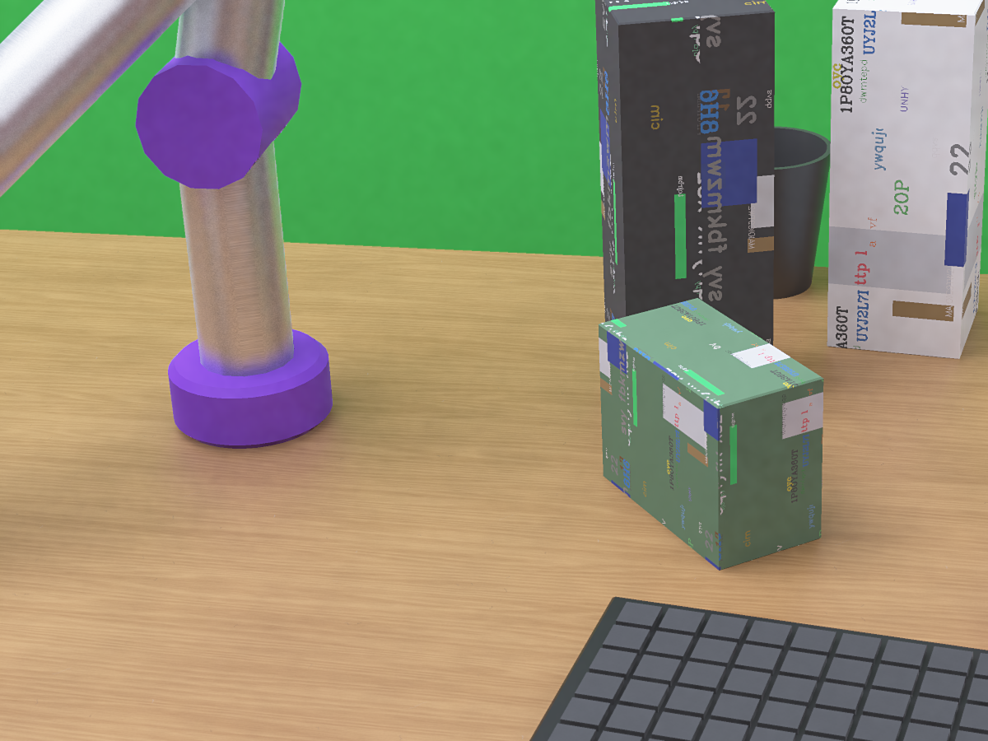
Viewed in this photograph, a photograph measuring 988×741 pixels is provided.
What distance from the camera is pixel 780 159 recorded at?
1.30 metres

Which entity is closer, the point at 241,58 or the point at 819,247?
the point at 241,58

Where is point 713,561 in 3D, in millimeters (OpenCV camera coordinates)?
(101, 88, 1010)

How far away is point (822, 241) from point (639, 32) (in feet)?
2.00

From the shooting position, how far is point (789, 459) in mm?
1001

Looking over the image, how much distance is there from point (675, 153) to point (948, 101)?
0.16m

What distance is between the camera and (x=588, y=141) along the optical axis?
1645 mm

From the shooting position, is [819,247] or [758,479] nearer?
[758,479]

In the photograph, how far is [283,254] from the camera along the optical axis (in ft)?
3.73

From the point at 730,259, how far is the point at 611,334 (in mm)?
98

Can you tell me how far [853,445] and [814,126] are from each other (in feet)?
1.75

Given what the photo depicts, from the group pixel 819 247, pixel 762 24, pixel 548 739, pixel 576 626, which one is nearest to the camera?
pixel 548 739

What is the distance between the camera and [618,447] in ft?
3.51

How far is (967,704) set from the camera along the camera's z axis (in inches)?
34.39

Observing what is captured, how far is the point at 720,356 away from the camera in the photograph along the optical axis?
3.340ft

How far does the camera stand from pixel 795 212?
1.25 metres

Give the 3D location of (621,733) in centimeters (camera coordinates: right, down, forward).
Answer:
(5.0, 14.4, 87.1)

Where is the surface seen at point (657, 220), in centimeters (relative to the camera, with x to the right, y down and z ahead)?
(8.2, -7.5, 109.8)

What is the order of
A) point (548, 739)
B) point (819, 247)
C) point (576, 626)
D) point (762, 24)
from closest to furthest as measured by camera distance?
1. point (548, 739)
2. point (576, 626)
3. point (762, 24)
4. point (819, 247)

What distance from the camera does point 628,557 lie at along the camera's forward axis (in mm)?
1023

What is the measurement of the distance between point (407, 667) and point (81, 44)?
321 mm

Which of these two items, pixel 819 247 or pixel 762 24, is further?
pixel 819 247

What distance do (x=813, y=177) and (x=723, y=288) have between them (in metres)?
0.16
